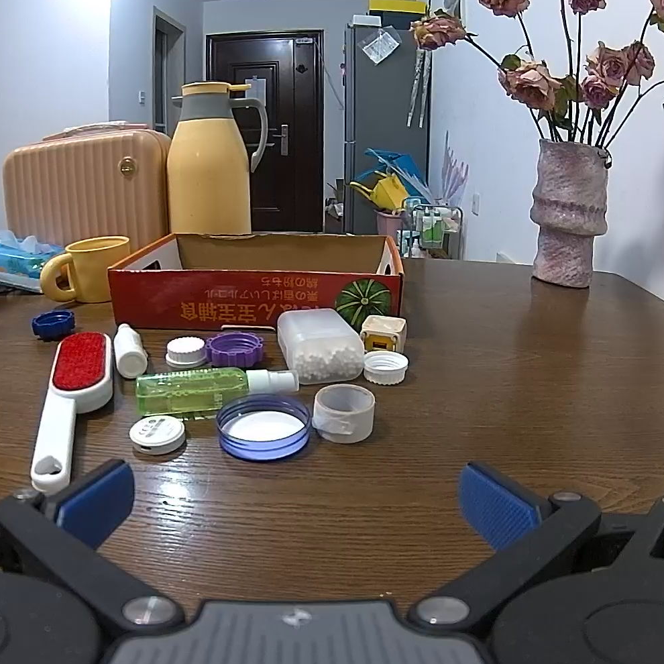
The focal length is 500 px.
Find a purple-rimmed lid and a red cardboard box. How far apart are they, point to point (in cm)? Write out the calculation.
Purple-rimmed lid: at (231, 348), depth ≈ 48.0 cm
Red cardboard box: at (183, 282), depth ≈ 52.7 cm
Offset in the image plane ≈ 9.3 cm
Depth offset = 52.7 - 48.0 = 4.7 cm
Distance = sqrt(offset in the image plane^2 + depth offset^2) = sqrt(9.3^2 + 4.7^2) = 10.4 cm
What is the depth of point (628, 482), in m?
0.289
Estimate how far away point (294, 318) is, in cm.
47.2
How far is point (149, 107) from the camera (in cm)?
329.5
